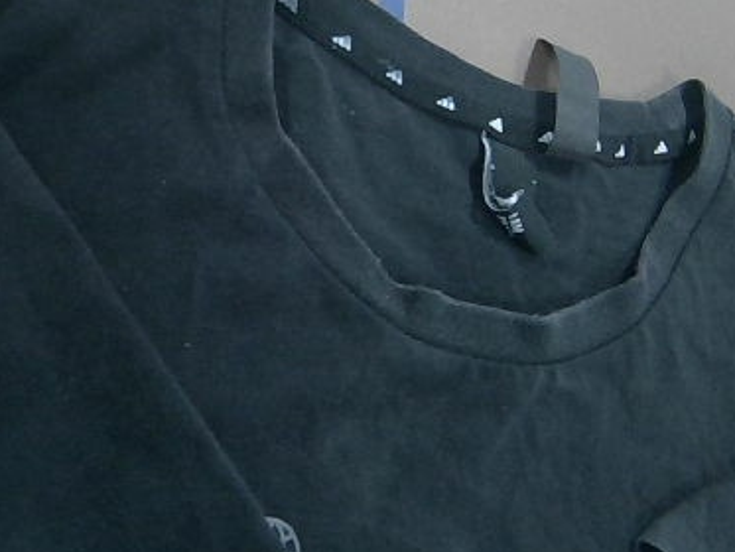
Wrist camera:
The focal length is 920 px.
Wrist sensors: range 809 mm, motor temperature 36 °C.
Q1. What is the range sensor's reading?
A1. 809 mm

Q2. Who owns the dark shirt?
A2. I can't tell from the photo who owns it.

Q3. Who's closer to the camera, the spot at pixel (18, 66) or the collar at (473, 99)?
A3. spot at pixel (18, 66)

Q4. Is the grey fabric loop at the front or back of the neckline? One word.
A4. Back

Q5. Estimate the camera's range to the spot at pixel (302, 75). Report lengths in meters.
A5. 0.278

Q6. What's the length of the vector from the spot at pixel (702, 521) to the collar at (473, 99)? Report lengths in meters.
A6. 0.156

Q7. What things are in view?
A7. A dark shirt with a grey fabric loop and a small label at its neck, lying on a beige surface with a bit of blue at the top edge.

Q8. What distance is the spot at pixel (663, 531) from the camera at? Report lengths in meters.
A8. 0.304

